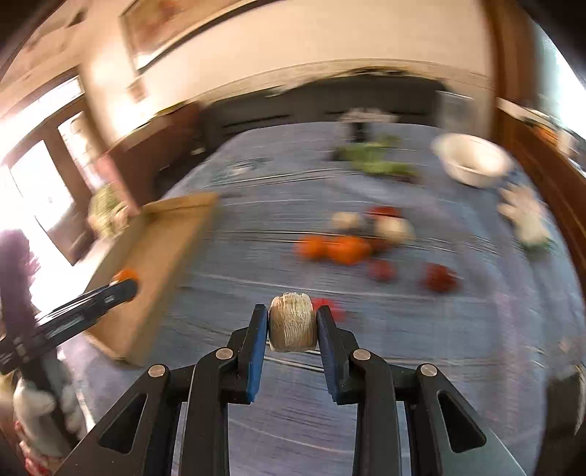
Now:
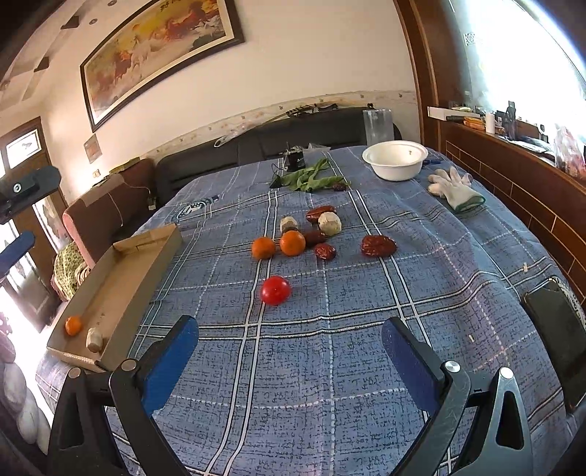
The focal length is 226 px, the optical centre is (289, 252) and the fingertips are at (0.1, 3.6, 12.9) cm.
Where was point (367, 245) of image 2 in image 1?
[428, 273]
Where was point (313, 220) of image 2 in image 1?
[371, 220]
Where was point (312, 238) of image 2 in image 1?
[367, 245]
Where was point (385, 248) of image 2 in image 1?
[446, 282]
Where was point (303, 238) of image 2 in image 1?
[359, 245]
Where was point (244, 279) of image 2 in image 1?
[286, 283]
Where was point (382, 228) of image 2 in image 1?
[448, 250]
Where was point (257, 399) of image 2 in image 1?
[274, 428]
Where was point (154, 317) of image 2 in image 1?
[184, 308]
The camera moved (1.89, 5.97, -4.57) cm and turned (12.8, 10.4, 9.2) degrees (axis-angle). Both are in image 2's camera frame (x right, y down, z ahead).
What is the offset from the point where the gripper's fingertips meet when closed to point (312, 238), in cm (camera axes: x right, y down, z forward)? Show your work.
Same point in image 1: (367, 245)
Lens distortion: small
Without the rotation = (367, 245) rotated by (-12.8, -10.4, -9.2) degrees = (326, 286)
Shift in y = 286 - 238 = 48 px
Pixels from centre = 286 - 252 = 34 px
Depth = (focal length * move down - pixels from centre * move ahead) / shift = (226 * 5.97 - 34 * (-4.57)) / 48 = (1349.22 - (-155.38)) / 48 = 1504.6 / 48 = 31.3 cm
Right of the camera = (x - centre x) * depth / focal length = (312 - 289) * 31.3 / 226 = 3.2 cm
Down from the camera = (y - centre y) * depth / focal length = (238 - 252) * 31.3 / 226 = -1.9 cm
Offset = (right, down, depth) - fingertips = (3.2, -1.9, 31.3) - (0.1, 3.6, 12.9) = (3.1, -5.5, 18.4) cm
Is that point where the fingertips would close? no
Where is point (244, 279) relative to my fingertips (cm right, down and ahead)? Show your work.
Same point in image 1: (286, 283)
Lens distortion: small
Without the rotation = (286, 283) rotated by (-12.8, -10.4, -9.2) degrees = (253, 342)
Shift in y = 342 - 279 = 63 px
Pixels from centre = 342 - 252 = 90 px
Depth = (focal length * move down - pixels from centre * move ahead) / shift = (226 * 5.97 - 90 * (-4.57)) / 63 = (1349.22 - (-411.3)) / 63 = 1760.52 / 63 = 27.9 cm
Right of the camera = (x - centre x) * depth / focal length = (244 - 289) * 27.9 / 226 = -5.6 cm
Down from the camera = (y - centre y) * depth / focal length = (279 - 252) * 27.9 / 226 = 3.3 cm
Offset = (right, down, depth) - fingertips = (-5.6, 3.3, 27.9) - (0.1, 3.6, 12.9) = (-5.7, -0.3, 15.0) cm
Is that point where the fingertips would close? no
